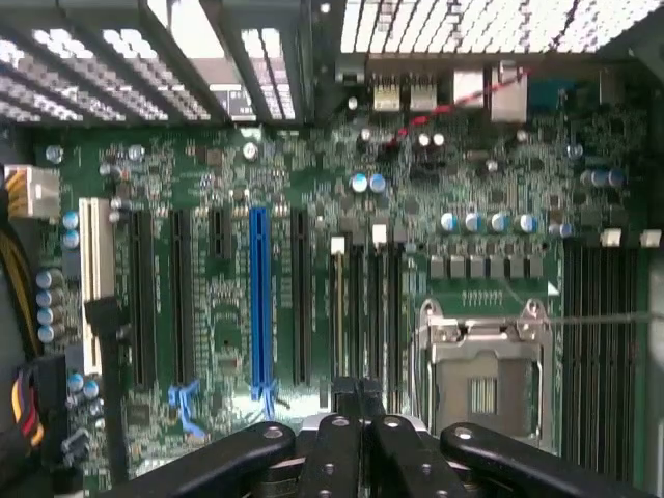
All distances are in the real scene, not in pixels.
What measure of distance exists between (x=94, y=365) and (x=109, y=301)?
3.4 centimetres

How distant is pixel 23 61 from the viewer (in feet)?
0.440

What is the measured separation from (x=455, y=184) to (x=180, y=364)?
171mm

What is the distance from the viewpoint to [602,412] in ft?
0.716

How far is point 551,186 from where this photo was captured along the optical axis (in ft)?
0.708

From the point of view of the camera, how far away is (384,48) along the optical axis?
17.0cm

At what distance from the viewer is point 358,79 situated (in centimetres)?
18.7

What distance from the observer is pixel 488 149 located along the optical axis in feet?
0.703

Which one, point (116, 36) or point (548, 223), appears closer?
point (116, 36)

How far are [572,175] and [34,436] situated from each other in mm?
282

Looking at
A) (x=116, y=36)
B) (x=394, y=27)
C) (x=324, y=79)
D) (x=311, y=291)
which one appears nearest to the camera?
(x=116, y=36)

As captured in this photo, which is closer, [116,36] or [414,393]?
[116,36]

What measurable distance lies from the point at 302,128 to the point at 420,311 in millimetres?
114

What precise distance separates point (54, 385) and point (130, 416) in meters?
0.040

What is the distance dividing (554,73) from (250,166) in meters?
0.154

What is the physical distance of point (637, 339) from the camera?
21.8 centimetres

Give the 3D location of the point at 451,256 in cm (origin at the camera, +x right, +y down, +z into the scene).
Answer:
(6.3, 0.1, 21.3)

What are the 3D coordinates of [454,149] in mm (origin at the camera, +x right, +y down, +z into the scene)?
(65, -55, 214)

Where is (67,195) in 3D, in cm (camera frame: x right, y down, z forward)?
(-13.6, -3.0, 21.0)

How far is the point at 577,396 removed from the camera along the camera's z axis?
0.218 m

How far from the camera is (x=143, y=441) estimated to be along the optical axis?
21.5 cm

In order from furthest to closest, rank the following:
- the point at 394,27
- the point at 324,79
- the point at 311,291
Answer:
the point at 311,291 > the point at 324,79 > the point at 394,27

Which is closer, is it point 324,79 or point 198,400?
point 324,79
